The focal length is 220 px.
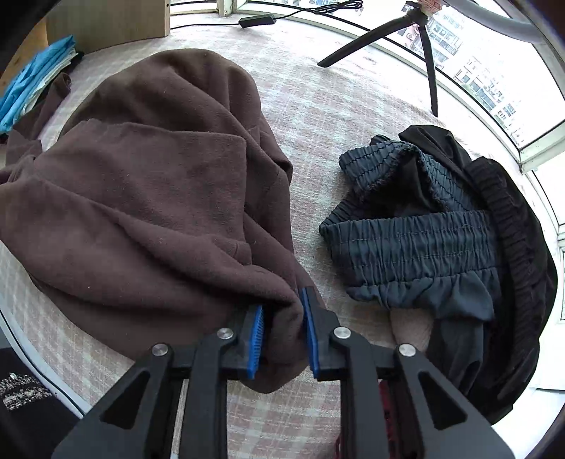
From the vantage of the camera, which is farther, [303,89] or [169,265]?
[303,89]

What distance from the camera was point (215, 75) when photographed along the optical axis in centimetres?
12.5

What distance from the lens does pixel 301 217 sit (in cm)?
20.4

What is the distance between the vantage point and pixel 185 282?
0.097 meters

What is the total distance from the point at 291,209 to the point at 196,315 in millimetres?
134

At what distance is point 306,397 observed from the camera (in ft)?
0.544

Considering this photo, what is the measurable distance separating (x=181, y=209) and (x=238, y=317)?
0.205 feet

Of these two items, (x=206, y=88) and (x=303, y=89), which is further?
(x=303, y=89)

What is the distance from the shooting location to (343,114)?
23.8 centimetres

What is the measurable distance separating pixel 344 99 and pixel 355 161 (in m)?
0.129

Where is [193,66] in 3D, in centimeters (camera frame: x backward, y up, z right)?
(-11.8, 12.9, -6.9)

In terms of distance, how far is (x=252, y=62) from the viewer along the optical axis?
24.3 centimetres

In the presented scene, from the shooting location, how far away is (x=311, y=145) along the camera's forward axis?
222 mm

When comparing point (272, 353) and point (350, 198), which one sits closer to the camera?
point (272, 353)

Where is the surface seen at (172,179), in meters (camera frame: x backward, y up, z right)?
(-0.108, 0.031, -0.062)

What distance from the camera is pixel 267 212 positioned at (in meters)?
0.140

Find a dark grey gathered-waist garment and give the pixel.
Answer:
(417,247)
